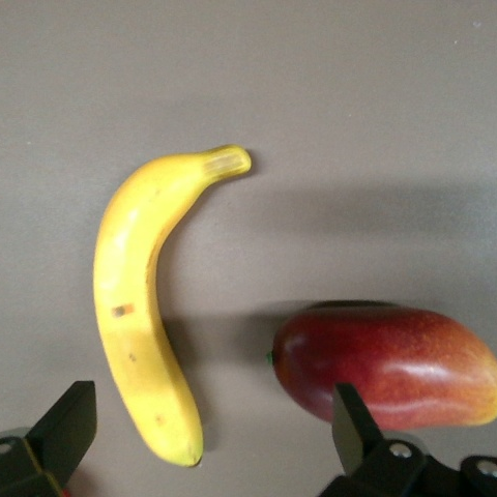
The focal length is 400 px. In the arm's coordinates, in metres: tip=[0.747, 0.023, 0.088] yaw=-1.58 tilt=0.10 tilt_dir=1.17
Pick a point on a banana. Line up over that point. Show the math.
Banana: pixel (138, 310)
Where the gripper would land: (236, 344)
Offset right in the picture ≈ -0.051 m
Offset up in the picture ≈ 0.029 m
Picture right, in the arm's axes = (cos(yaw), sin(yaw)) = (cos(-1.58), sin(-1.58)) = (-0.009, -1.000)
Picture up, in the arm's axes = (-sin(yaw), cos(yaw)) = (1.000, -0.009)
Move = offset right * picture right + offset up * picture up = -0.051 * (-0.009, -1.000) + 0.029 * (1.000, -0.009) = (0.029, 0.051) m
Goal = tip + move = (0.747, 0.023) + (0.029, 0.051) = (0.776, 0.074) m
Length of the move = sqrt(0.029^2 + 0.051^2) = 0.059 m
Lined up already (within 0.02 m)? 0.059 >= 0.02, so no
